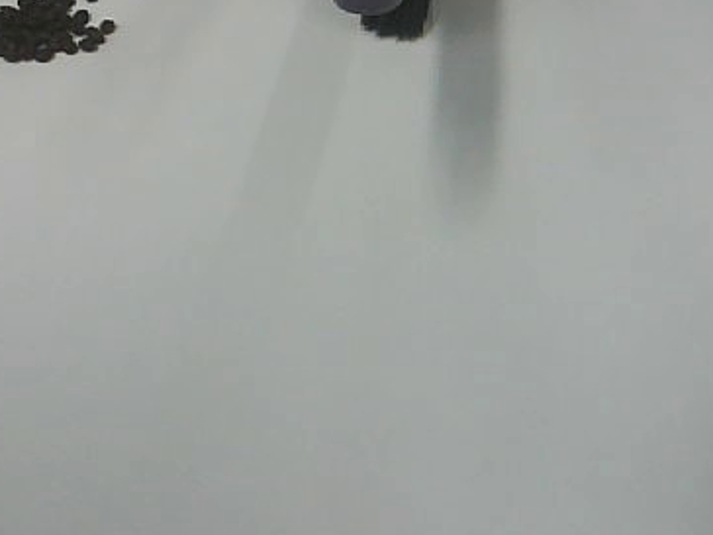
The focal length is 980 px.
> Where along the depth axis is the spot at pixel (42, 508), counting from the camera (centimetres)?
~35.9 centimetres.
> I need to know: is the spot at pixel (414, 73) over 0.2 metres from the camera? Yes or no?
Yes.
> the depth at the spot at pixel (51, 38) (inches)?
~19.9 inches.
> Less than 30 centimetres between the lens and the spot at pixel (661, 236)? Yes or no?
No.
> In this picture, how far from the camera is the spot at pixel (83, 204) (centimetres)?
~44.0 centimetres.
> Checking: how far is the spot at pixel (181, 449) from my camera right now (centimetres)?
~37.0 centimetres.
